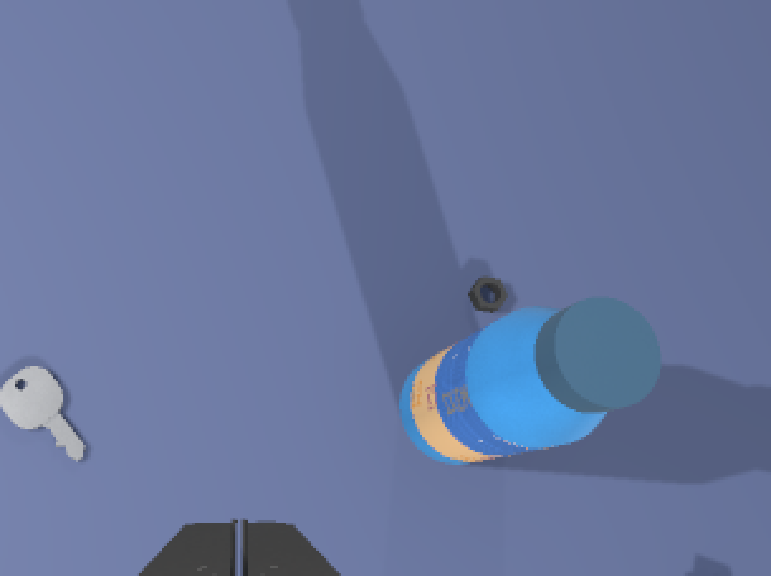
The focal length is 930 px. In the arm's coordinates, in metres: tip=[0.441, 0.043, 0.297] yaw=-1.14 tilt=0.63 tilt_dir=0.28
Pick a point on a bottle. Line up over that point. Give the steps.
Bottle: at (529, 380)
Where the gripper would land, going straight down: (167, 531)
Error right in the image ≈ 0.097 m
Error up in the image ≈ 0.041 m
Image right, in the arm's axes = (cos(yaw), sin(yaw)) = (cos(-1.14), sin(-1.14)) = (0.418, -0.909)
Image up, in the arm's axes = (-sin(yaw), cos(yaw)) = (0.909, 0.418)
Move = error right × image right + error up × image up = 0.097 × (0.418, -0.909) + 0.041 × (0.909, 0.418) = (0.078, -0.071) m
Target = tip + move = (0.441, 0.043) + (0.078, -0.071) = (0.519, -0.028) m
Length of the move = √(0.078² + (-0.071)²) = 0.105 m
Lined up before moving (within 0.02 m)? 0.105 ≥ 0.02, so no
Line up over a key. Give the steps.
Key: at (39, 408)
Where the gripper would land, going straight down: (167, 531)
Error right in the image ≈ -0.048 m
Error up in the image ≈ 0.043 m
Image right, in the arm's axes = (cos(yaw), sin(yaw)) = (cos(-1.14), sin(-1.14)) = (0.418, -0.909)
Image up, in the arm's axes = (-sin(yaw), cos(yaw)) = (0.909, 0.418)
Move = error right × image right + error up × image up = -0.048 × (0.418, -0.909) + 0.043 × (0.909, 0.418) = (0.019, 0.062) m
Target = tip + move = (0.441, 0.043) + (0.019, 0.062) = (0.460, 0.105) m
Length of the move = √(0.019² + 0.062²) = 0.065 m
Lined up before moving (within 0.02 m)? 0.065 ≥ 0.02, so no
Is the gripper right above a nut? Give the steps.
Nut: at (496, 291)
Where the gripper would land, going straight down: (167, 531)
Error right in the image ≈ 0.132 m
Error up in the image ≈ 0.095 m
Image right, in the arm's axes = (cos(yaw), sin(yaw)) = (cos(-1.14), sin(-1.14)) = (0.418, -0.909)
Image up, in the arm's axes = (-sin(yaw), cos(yaw)) = (0.909, 0.418)
Move = error right × image right + error up × image up = 0.132 × (0.418, -0.909) + 0.095 × (0.909, 0.418) = (0.142, -0.080) m
Target = tip + move = (0.441, 0.043) + (0.142, -0.080) = (0.583, -0.037) m
Length of the move = √(0.142² + (-0.080)²) = 0.163 m
Lined up (within 0.02 m)? 0.163 ≥ 0.02, so no
